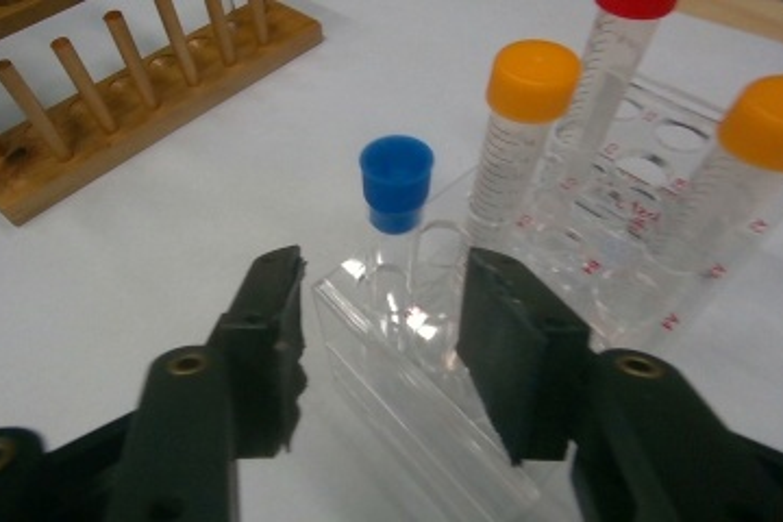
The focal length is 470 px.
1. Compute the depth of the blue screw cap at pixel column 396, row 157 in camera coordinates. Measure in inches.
~4.1 inches
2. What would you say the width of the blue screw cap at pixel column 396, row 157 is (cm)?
~1.4 centimeters
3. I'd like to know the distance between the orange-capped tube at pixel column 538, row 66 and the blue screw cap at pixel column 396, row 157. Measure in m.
~0.043 meters
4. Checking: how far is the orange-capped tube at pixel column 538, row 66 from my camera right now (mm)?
~112 millimeters
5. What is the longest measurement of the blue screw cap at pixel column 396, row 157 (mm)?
~23 millimeters
